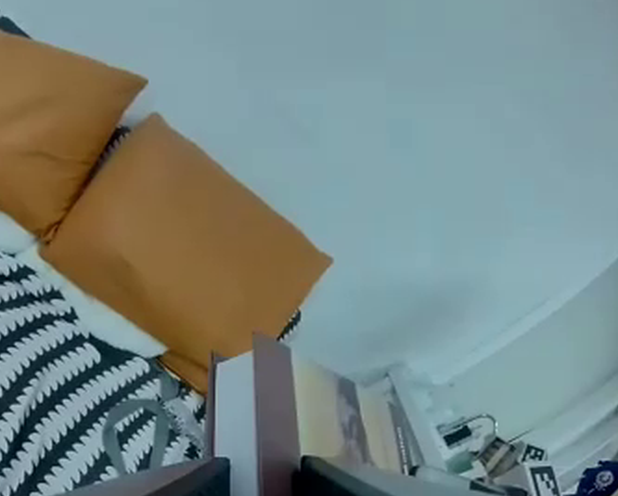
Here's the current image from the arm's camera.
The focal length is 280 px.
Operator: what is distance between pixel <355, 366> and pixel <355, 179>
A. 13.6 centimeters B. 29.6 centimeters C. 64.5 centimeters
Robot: C.
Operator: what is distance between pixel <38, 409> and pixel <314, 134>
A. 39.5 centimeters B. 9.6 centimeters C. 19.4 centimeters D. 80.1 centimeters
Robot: D.
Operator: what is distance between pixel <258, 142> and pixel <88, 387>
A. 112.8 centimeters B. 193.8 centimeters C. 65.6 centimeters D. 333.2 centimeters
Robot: C.
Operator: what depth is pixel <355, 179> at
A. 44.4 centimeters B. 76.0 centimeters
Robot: B.
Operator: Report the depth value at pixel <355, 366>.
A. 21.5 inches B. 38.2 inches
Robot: B.
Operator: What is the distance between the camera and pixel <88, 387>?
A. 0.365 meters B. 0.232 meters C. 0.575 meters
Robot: A.
